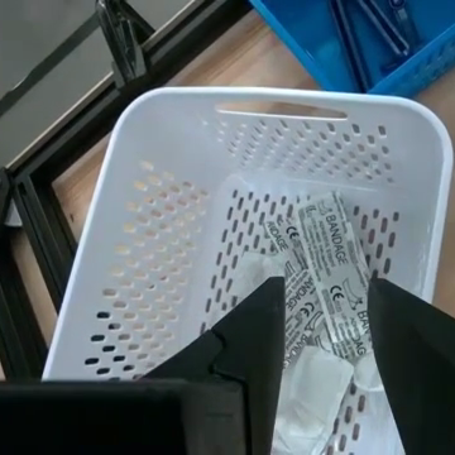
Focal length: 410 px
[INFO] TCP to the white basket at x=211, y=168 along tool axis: 0.144 meters
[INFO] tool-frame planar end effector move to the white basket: left 0.056 meters and up 0.007 meters
